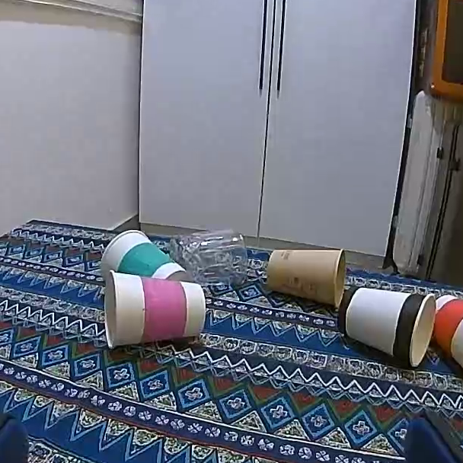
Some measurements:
**Question:** Is the brown cup near (x=313, y=275) too wide for the fingers, given they open to 0.03 meters?
**Answer:** yes

**Question:** Toward which side of the frame must the pink-banded paper cup near (x=143, y=309) be moved to get to the brown cup near (x=313, y=275)? Say left or right.
**Answer:** right

